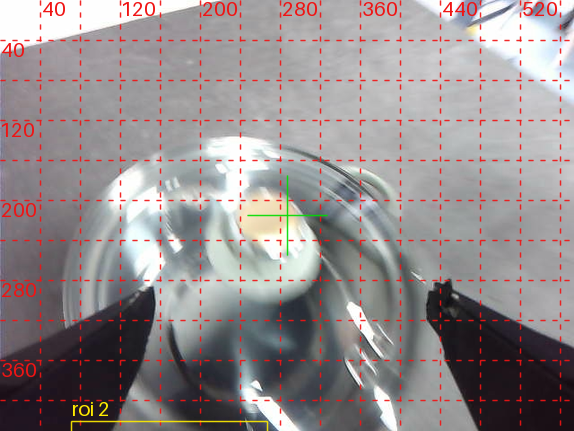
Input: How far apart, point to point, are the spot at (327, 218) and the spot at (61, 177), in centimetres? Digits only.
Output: 32.1
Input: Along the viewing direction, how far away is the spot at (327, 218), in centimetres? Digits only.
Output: 36.2
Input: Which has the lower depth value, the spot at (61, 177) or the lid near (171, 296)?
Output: lid near (171, 296)
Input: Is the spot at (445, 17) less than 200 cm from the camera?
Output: yes
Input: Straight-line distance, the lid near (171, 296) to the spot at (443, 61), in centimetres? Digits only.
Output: 69.4
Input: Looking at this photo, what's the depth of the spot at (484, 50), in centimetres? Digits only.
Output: 84.3
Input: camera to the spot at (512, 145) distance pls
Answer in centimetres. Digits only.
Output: 66.7
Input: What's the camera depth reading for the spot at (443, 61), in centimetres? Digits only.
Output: 78.6
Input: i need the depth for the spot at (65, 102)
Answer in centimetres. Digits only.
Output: 53.8
